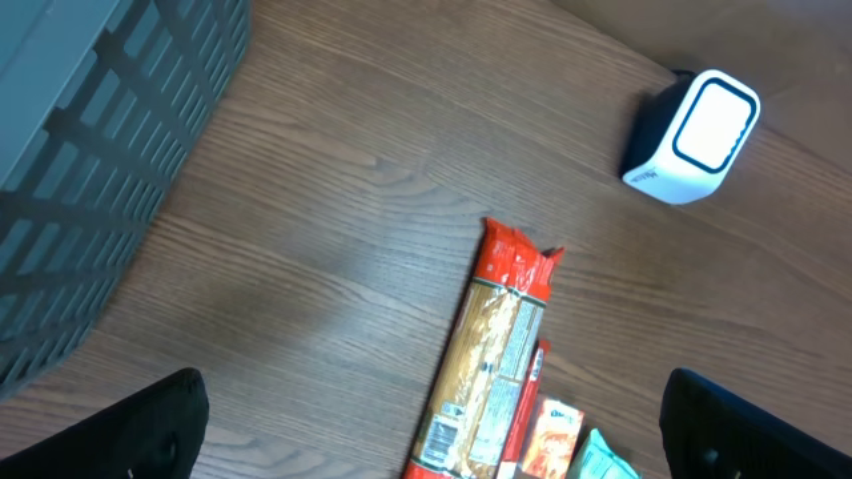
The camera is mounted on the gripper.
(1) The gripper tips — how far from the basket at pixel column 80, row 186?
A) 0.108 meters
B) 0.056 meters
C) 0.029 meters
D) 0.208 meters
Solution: D)
